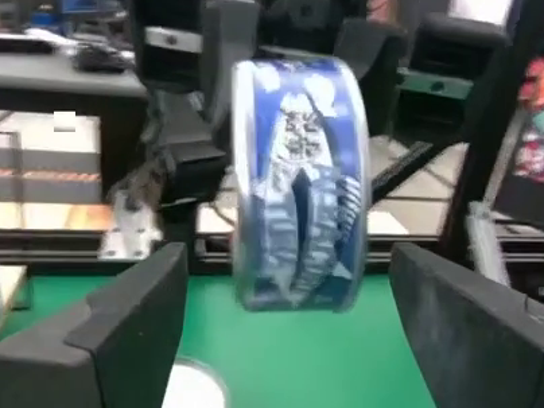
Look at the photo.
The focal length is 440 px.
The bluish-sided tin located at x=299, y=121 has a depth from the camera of 0.115 m.
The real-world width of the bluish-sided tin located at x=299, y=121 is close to 0.034 m.
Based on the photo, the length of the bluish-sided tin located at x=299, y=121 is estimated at 0.073 m.
